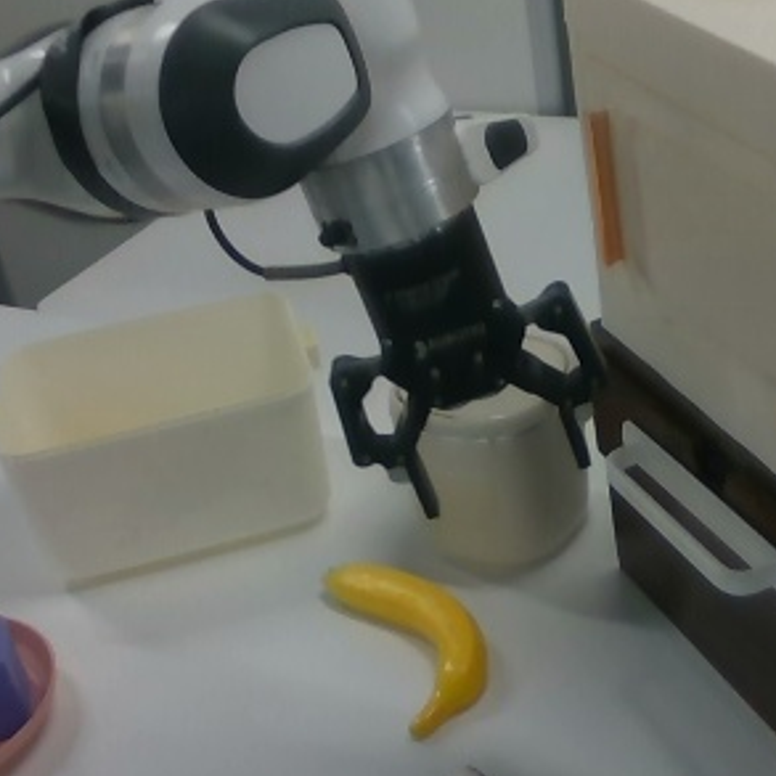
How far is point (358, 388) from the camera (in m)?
0.887
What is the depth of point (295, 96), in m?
0.724
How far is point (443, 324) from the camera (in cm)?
83.8
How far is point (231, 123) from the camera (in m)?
0.706
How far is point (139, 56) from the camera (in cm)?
71.2
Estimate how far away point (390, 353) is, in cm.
87.2
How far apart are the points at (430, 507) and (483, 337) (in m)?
0.107
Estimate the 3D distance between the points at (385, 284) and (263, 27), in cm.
16.2
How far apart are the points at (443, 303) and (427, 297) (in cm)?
0.9
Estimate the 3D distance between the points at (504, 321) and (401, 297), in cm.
6.4
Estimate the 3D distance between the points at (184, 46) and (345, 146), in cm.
11.0
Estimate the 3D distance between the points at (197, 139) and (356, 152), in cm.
10.6
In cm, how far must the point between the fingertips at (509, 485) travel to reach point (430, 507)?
4.8
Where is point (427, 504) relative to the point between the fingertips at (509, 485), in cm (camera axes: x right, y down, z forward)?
-4.7, 1.0, -1.0
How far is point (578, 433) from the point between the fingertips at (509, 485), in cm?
5.4
